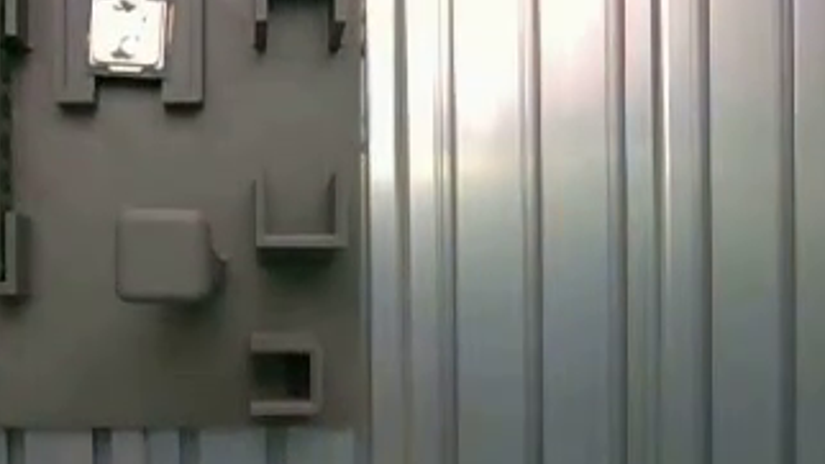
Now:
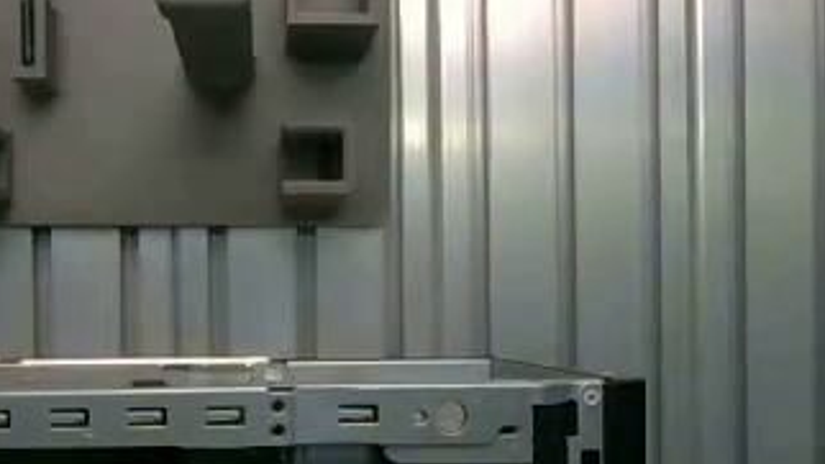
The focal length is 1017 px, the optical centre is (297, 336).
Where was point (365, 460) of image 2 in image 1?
out of view
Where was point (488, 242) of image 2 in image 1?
[458, 439]
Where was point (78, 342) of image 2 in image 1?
out of view
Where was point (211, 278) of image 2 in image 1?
out of view
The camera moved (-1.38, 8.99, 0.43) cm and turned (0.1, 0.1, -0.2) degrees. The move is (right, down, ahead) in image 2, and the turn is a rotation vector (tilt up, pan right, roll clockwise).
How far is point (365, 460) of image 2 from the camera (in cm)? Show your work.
Same point in image 1: out of view, so can't triangulate
Depth by eye ≈ 30.0 cm
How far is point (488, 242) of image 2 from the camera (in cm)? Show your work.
Same point in image 1: (458, 439)
Lens distortion: small
With the camera's turn undone = (458, 439) rotated by (-0.1, -0.1, 0.2) degrees = (456, 441)
Parallax in y = 441 - 242 = 199 px
Pixels from centre = 441 - 336 = 105 px
Depth = (focal length · move down - pixels from centre · move ahead) / parallax = (1017 · 8.99 - 105 · 0.43) / 199 = (9142.83 - 45.15) / 199 = 9097.68 / 199 = 45.7 cm
